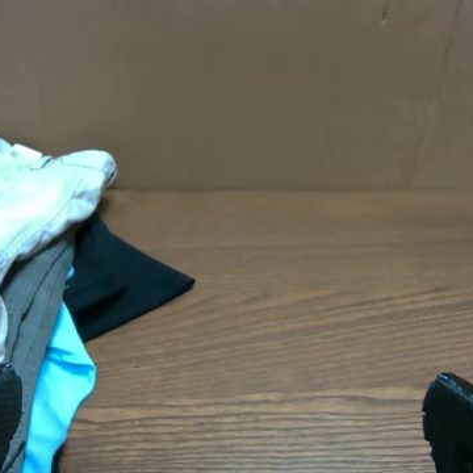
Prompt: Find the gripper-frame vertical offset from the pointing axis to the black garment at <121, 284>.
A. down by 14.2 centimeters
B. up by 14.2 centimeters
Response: A.

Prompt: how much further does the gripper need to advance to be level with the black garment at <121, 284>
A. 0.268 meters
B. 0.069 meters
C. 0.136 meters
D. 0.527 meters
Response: A.

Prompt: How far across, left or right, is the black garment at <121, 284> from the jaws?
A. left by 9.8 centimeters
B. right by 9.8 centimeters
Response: A.

